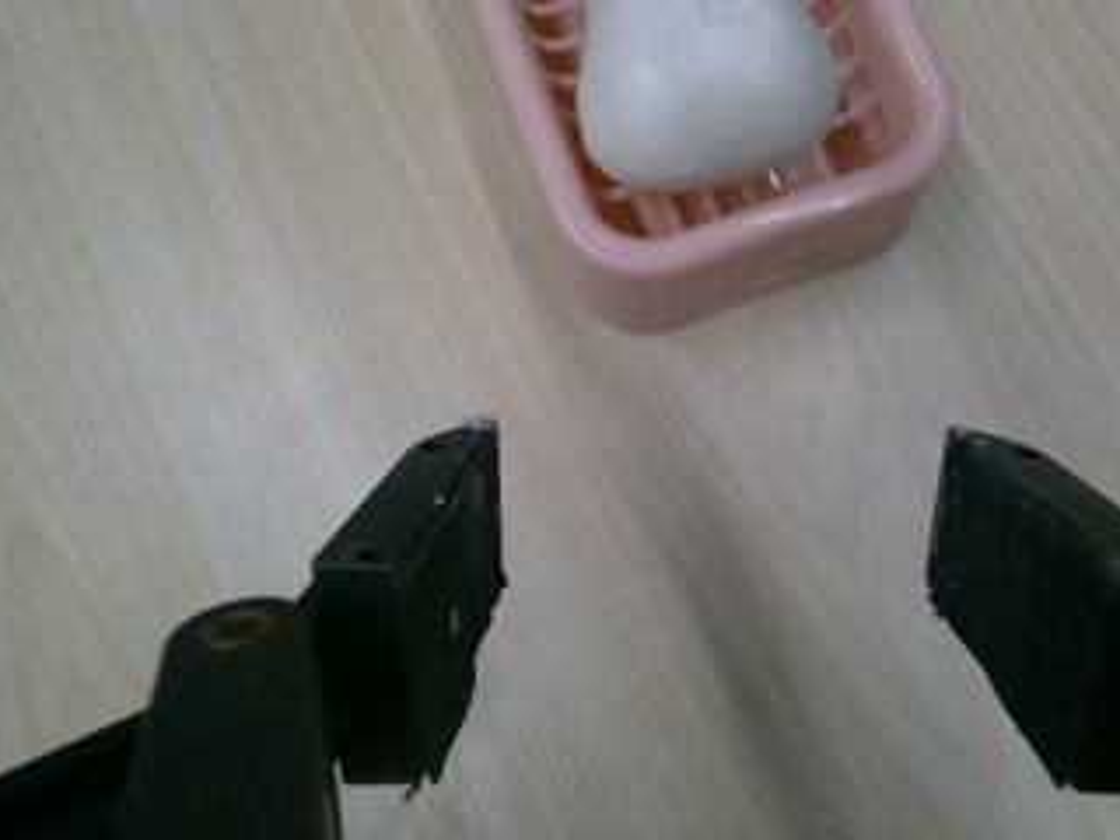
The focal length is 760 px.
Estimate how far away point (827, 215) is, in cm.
15.1
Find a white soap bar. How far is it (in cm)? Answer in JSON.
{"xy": [708, 89], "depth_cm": 13.8}
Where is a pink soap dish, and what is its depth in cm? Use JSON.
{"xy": [677, 253], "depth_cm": 14.8}
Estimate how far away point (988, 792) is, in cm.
16.2
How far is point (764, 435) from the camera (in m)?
0.175
